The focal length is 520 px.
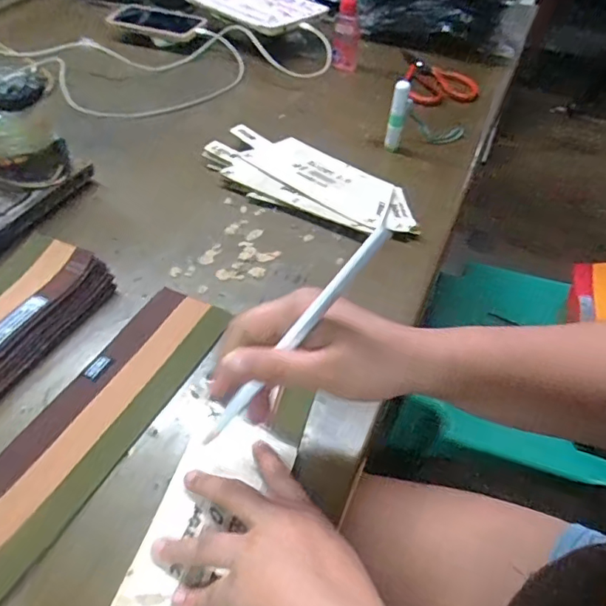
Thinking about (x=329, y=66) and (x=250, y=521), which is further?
(x=329, y=66)

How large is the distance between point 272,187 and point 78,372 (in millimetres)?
289

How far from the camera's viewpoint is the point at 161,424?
1.278ft

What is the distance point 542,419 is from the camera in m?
0.321

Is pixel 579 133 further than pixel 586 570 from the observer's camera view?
Yes

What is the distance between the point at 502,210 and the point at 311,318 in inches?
63.01

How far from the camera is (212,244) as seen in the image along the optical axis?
1.761 ft

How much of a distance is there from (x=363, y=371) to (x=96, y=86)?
76.0 cm

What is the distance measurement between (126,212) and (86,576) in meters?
0.372

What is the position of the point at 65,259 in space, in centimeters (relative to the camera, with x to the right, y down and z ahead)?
(-21.1, -3.8, 46.6)

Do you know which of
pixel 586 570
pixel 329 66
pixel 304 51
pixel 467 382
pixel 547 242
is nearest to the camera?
pixel 467 382

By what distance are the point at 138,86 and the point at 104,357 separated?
22.95 inches

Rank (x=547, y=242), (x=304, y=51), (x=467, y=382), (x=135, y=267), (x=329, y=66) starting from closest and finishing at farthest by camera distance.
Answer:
(x=467, y=382), (x=135, y=267), (x=329, y=66), (x=304, y=51), (x=547, y=242)

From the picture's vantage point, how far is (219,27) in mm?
879

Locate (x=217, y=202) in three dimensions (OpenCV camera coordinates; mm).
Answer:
(-96, -112, 588)

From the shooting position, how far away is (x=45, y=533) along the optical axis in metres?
0.338

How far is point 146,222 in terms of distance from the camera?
0.564 m

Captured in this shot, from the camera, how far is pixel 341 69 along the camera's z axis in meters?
0.834

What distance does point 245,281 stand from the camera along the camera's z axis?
499 mm

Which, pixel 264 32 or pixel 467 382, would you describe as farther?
pixel 264 32

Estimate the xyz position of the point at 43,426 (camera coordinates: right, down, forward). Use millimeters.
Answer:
(-195, 92, 394)

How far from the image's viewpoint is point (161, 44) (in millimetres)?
878

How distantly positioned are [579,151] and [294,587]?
2421mm
